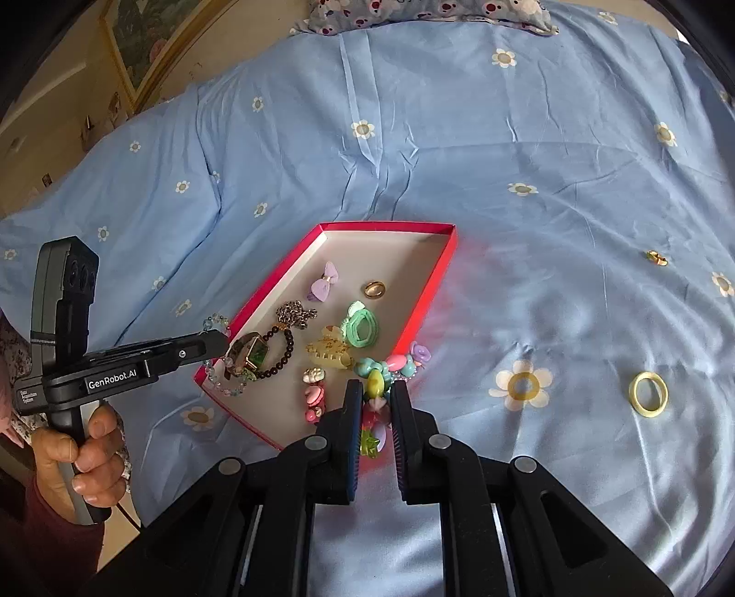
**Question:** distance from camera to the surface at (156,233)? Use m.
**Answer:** Looks like 0.616 meters.

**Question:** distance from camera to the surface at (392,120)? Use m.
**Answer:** Looks like 0.459 meters.

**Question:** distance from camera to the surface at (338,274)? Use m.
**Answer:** Looks like 0.357 meters.

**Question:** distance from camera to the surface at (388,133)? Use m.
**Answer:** Looks like 0.469 meters.

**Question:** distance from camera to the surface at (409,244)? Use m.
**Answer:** Looks like 0.348 meters.

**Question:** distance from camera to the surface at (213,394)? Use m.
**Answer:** Looks like 0.272 meters.

